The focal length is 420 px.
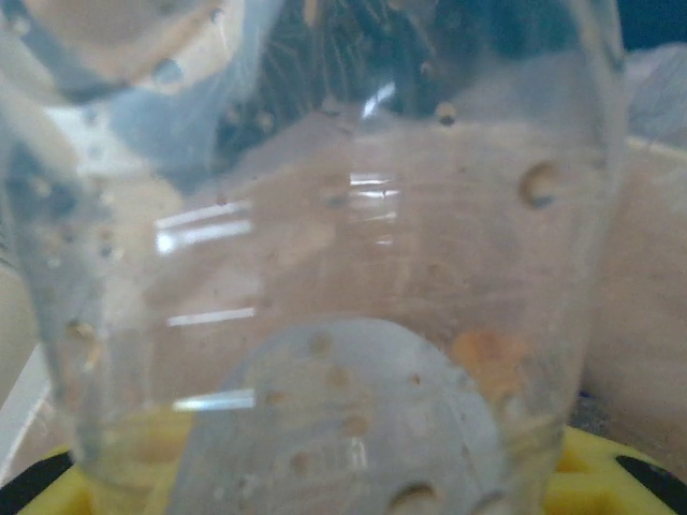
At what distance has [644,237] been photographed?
0.134 m

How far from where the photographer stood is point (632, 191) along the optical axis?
126 mm

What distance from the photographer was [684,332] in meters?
0.151

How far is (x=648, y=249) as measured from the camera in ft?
0.448

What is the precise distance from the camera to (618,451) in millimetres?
65

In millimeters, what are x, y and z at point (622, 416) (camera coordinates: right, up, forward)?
(144, -82, 214)

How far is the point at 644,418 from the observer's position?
0.663 feet

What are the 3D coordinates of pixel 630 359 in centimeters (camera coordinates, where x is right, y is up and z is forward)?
(13.3, -4.7, 19.1)

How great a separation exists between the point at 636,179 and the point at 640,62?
1.26 inches

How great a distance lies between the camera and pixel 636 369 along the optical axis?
191 millimetres

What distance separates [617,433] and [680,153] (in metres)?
0.158

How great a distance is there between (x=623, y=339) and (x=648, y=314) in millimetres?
30

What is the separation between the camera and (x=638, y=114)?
116 mm

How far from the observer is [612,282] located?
0.167 metres

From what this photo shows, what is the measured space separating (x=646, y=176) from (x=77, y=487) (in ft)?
0.487

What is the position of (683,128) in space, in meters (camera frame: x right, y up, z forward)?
(0.091, 0.034, 0.111)

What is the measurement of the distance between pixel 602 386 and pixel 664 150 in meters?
0.159
